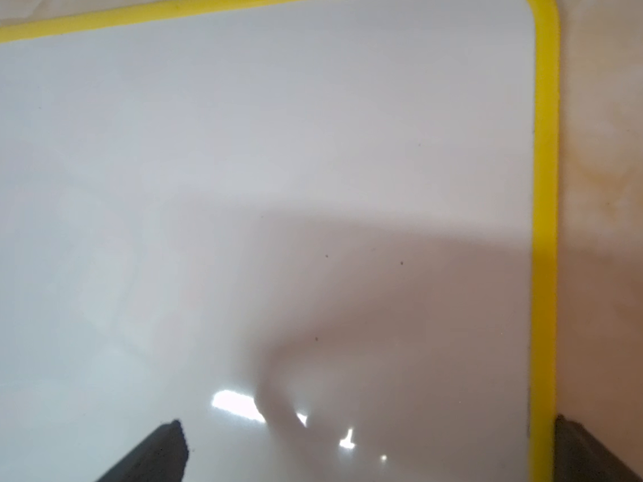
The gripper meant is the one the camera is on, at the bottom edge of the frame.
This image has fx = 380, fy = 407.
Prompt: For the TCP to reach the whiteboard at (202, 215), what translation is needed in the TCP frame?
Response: left: 5.3 cm, up: 3.7 cm, forward: 5.4 cm

